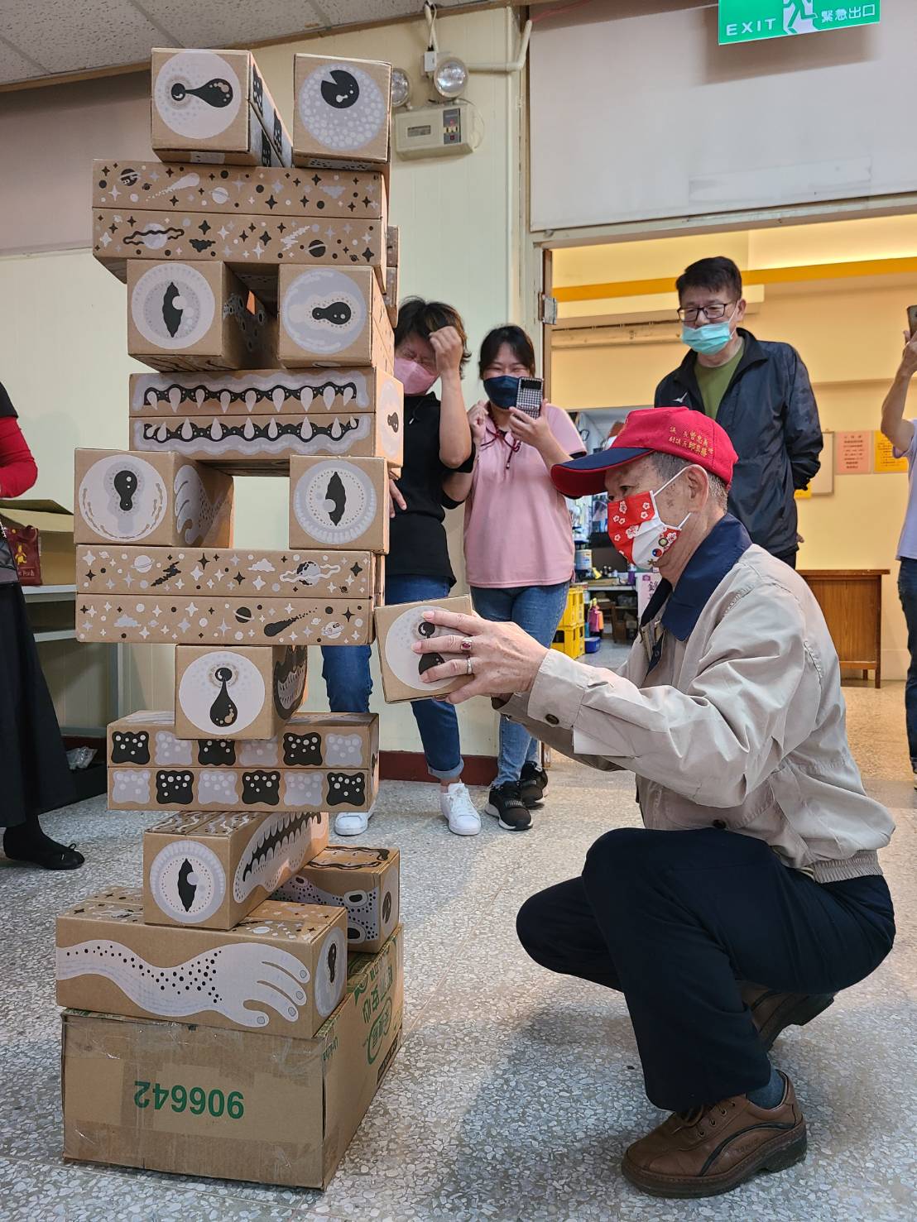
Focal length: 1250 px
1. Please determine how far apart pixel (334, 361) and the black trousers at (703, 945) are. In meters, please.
approximately 1.00m
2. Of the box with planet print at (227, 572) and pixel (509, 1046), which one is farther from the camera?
pixel (509, 1046)
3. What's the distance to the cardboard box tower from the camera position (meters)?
approximately 1.84m
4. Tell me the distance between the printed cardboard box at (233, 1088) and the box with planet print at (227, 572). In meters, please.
approximately 0.74m
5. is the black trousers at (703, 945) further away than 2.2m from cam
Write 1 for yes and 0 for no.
0
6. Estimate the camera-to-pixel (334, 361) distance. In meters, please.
approximately 1.86m
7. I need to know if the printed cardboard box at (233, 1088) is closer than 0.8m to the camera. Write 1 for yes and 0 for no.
0
